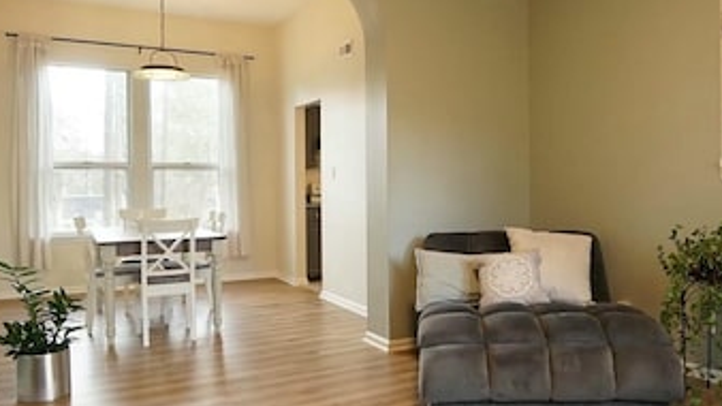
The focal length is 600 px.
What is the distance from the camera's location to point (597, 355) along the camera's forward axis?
8.30 feet

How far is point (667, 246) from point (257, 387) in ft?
8.18

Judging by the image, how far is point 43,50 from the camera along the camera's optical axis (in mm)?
6245

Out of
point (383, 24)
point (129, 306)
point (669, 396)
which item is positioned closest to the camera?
point (669, 396)

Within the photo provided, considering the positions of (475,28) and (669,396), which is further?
(475,28)

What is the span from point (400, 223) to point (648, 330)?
1841 millimetres

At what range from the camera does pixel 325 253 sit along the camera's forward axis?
599 centimetres

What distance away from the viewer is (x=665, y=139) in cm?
340

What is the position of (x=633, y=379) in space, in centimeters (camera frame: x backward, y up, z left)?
(-248, -76, -118)

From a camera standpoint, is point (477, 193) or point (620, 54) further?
point (477, 193)

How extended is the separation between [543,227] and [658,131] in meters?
1.21

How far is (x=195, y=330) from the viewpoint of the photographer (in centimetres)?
463

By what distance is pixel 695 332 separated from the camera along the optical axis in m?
2.89

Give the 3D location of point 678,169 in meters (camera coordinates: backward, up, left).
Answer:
(-3.32, 0.19, -1.87)

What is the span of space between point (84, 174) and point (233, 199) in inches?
57.3

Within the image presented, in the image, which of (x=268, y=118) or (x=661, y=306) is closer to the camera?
(x=661, y=306)

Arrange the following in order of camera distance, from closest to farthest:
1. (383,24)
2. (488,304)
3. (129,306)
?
(488,304) < (383,24) < (129,306)

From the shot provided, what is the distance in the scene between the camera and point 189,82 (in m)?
6.93

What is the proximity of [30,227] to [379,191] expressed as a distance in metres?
3.84

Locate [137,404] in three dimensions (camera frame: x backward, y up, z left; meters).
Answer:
(-3.25, -1.01, 1.09)

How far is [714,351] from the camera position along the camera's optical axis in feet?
10.3

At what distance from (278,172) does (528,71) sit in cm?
362

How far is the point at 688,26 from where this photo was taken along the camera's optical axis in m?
3.23
